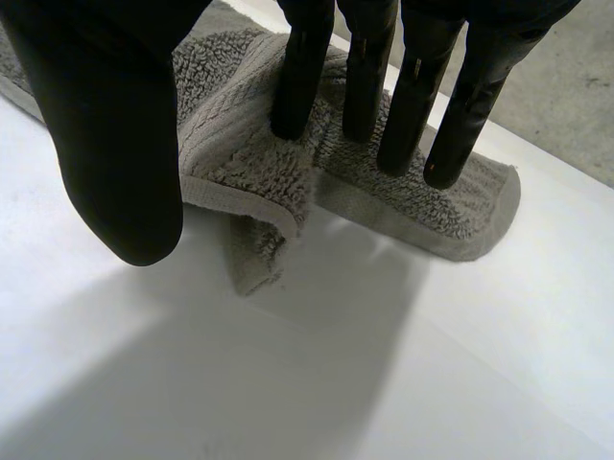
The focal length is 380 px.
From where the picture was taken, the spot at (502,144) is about 21.0 in away.
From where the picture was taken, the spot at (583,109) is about 21.2 in away.
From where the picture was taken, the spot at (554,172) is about 20.3 in away.
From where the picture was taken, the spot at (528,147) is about 22.1 in away.
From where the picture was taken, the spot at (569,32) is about 20.2 in away.
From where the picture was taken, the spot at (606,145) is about 21.3 in away.
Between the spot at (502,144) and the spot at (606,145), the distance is 6.1 in.
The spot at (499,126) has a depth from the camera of 23.3 in.
